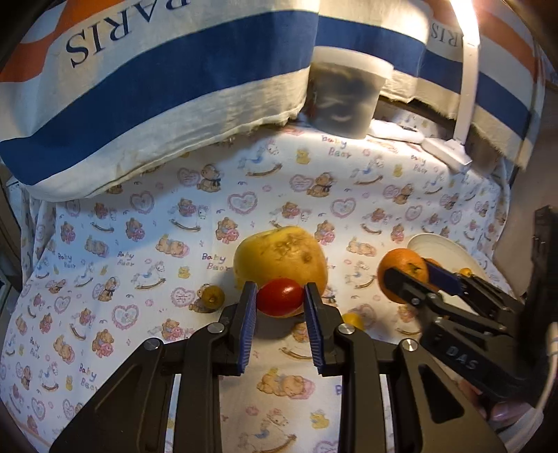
the dark-yellow small fruit at pixel <213, 296> distance from lens - 19.5 centimetres.
the big yellow citrus fruit at pixel <281, 258> to the dark-yellow small fruit at pixel <213, 296> straight line - 8.4 centimetres.
real distance the spot at <157, 332> to the red cherry tomato at pixel <280, 297> - 15.1 centimetres.
line length the spot at <394, 121> to the spot at <195, 62> - 33.3 centimetres.
the spot at <112, 245> behind the spot at <157, 332> (depth) - 6.6 centimetres.
